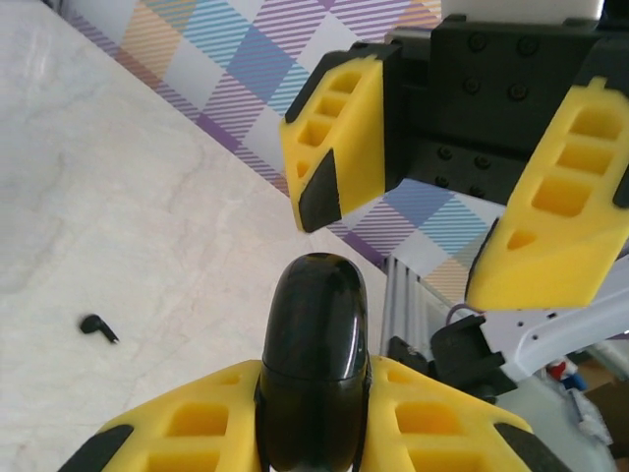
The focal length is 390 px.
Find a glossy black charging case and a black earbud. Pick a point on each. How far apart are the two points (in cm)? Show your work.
Glossy black charging case: pixel (314, 334), depth ≈ 6.7 cm
Black earbud: pixel (98, 327), depth ≈ 31.8 cm
Gap in the image plane ≈ 18.5 cm
Depth gap = 31.8 - 6.7 = 25.1 cm
Total distance = √(gap in the image plane² + depth gap²) = √(18.5² + 25.1²) = 31.2 cm
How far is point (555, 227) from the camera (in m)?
0.088
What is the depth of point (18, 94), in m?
0.436
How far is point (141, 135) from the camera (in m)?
0.523
